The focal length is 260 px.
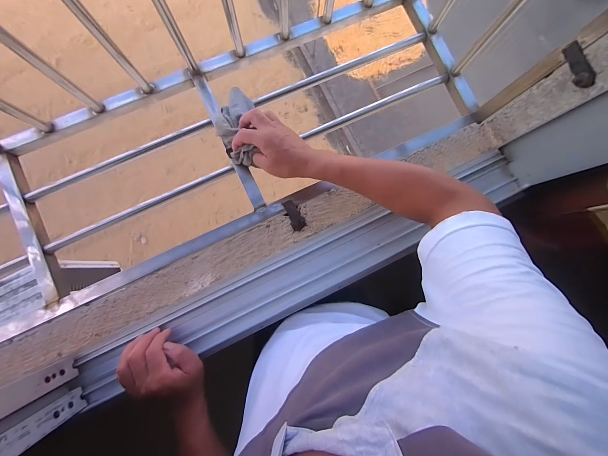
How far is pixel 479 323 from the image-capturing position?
217mm

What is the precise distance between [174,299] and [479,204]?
1.618 ft

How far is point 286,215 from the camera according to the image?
0.48m

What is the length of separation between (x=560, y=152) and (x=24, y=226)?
918 mm

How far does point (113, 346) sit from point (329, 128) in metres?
0.56

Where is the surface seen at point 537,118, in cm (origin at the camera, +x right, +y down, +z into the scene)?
(38.3, -17.9, 42.2)

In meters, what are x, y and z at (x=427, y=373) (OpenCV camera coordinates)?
(0.102, 0.120, 0.214)

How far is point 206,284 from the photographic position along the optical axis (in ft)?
1.51

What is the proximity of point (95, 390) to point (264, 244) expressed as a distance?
0.35 m

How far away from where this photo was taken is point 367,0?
540mm

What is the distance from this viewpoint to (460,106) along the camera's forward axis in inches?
21.70

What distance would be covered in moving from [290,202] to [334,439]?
367 mm

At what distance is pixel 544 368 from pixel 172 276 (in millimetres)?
487

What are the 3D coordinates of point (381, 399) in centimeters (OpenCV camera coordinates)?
(6.5, 14.3, 21.6)

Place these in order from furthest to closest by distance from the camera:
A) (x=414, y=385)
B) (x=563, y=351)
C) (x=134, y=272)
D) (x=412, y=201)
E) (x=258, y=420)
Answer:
(x=134, y=272), (x=412, y=201), (x=258, y=420), (x=414, y=385), (x=563, y=351)

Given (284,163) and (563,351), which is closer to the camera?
(563,351)

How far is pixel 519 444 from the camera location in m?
0.15

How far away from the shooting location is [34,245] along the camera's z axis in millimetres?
467

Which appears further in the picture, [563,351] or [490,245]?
[490,245]

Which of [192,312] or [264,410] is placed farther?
[192,312]

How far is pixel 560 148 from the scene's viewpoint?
1.327ft

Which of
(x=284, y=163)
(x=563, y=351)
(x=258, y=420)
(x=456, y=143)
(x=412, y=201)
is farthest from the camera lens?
(x=456, y=143)

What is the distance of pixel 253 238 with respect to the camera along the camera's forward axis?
47.3cm
